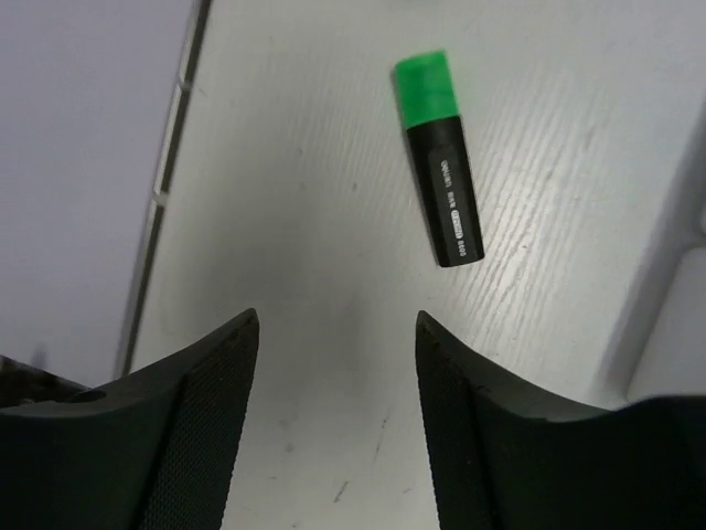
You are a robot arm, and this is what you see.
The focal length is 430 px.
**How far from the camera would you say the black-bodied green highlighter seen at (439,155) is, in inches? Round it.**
8 in.

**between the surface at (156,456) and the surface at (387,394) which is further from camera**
The surface at (387,394).

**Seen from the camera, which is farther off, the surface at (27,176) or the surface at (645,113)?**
The surface at (27,176).

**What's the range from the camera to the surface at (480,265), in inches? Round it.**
9 in.

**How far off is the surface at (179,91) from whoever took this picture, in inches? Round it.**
9 in.

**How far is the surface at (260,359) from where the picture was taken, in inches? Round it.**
10 in.

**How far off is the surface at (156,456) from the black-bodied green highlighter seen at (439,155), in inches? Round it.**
7 in.

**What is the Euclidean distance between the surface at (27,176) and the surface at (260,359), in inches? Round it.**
7 in.

